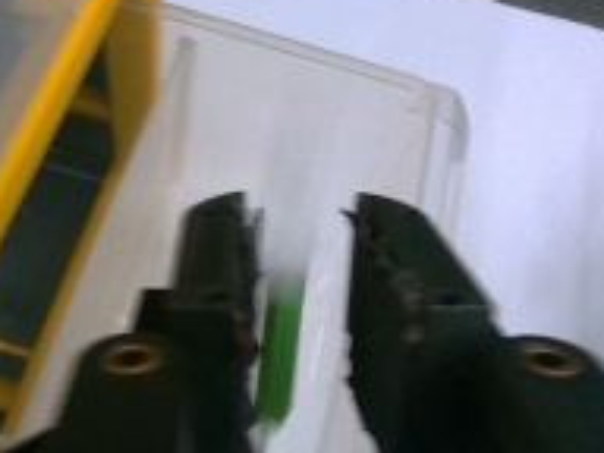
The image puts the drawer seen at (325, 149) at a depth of 225 mm.
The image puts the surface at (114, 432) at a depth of 61 mm.
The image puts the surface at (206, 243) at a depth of 90 mm.
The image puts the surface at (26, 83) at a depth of 138 mm.
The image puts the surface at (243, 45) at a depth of 185 mm.
